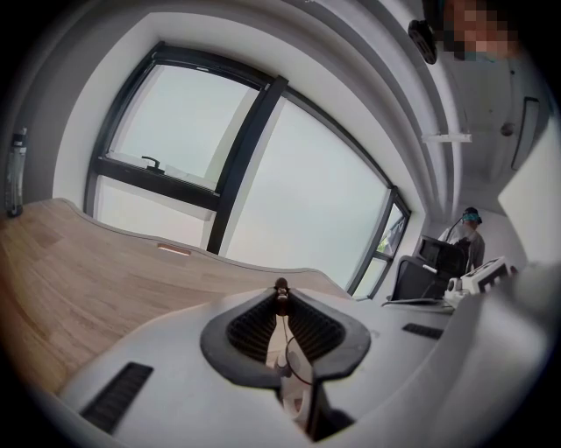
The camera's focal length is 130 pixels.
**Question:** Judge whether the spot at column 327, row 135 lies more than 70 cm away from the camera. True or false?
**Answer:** True

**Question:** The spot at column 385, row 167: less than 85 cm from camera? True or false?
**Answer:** False

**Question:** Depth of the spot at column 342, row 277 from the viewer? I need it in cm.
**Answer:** 144.0

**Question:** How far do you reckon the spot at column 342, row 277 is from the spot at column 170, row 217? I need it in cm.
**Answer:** 174.5

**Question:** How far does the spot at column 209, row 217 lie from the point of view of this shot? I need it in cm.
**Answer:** 72.1

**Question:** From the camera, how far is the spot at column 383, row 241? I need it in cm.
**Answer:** 178.3

